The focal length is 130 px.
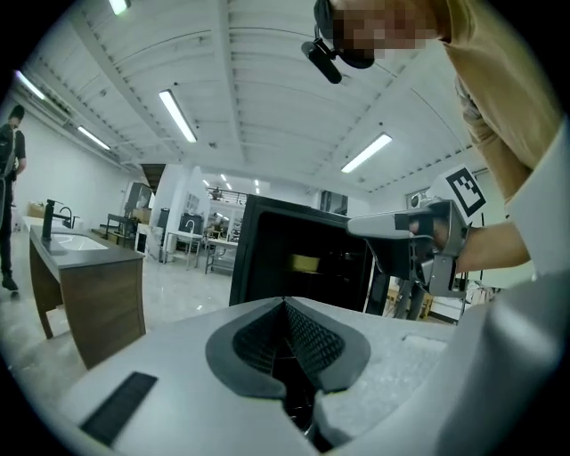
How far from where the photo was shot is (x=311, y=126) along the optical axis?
1950mm

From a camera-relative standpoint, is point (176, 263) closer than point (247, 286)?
No

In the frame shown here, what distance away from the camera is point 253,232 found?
288 millimetres

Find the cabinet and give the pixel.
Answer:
(98, 304)

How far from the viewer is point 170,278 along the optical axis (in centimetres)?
185.5

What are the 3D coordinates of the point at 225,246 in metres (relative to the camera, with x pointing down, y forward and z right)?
(0.381, 2.757, -1.265)

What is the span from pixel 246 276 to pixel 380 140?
2.341 meters

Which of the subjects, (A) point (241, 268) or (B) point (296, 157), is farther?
(B) point (296, 157)

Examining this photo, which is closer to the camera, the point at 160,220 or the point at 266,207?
the point at 266,207

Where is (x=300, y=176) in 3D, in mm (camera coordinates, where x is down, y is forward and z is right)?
(-1393, 3461, 431)

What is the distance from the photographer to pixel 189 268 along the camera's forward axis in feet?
8.759

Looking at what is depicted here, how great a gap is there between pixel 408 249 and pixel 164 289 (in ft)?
7.847

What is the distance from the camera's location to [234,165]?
322.2 cm

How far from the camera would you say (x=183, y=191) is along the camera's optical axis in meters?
2.933

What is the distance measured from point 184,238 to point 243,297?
3225mm

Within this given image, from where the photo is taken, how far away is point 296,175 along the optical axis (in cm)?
345.0

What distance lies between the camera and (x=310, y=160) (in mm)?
2915

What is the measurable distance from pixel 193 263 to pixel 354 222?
3.768m
